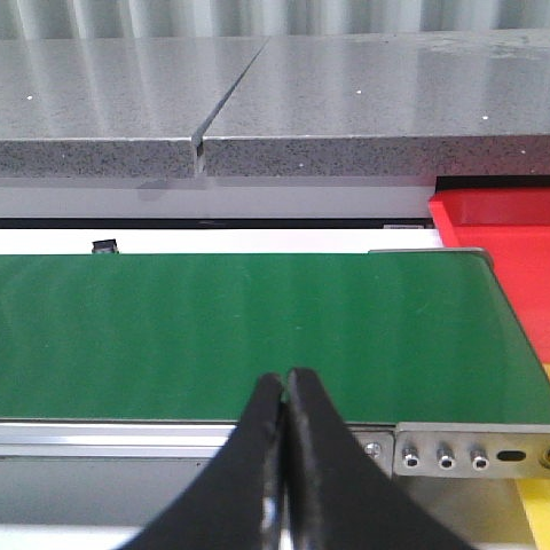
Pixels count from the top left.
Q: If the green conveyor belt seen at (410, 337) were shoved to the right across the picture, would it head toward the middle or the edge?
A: The edge
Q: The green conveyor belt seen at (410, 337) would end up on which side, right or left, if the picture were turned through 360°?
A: Right
